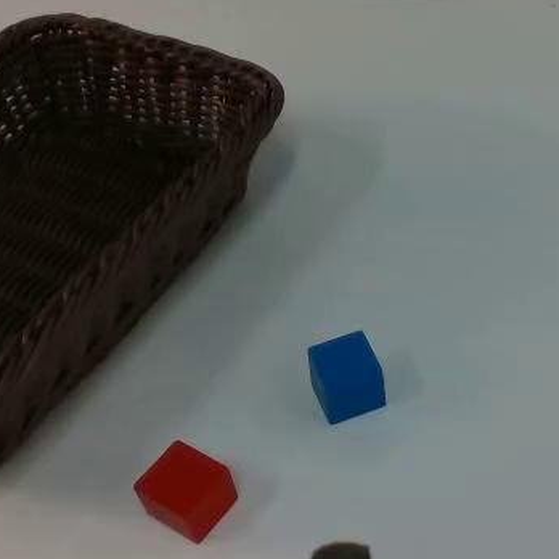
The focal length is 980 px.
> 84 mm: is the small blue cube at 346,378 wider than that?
no
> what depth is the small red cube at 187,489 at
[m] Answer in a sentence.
The estimated depth of the small red cube at 187,489 from the camera is 0.423 m.
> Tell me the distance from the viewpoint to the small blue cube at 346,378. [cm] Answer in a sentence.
The z-distance from the camera to the small blue cube at 346,378 is 45.5 cm.
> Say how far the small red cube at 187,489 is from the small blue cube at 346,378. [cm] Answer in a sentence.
Measured in 3D, the distance from the small red cube at 187,489 to the small blue cube at 346,378 is 8.7 cm.
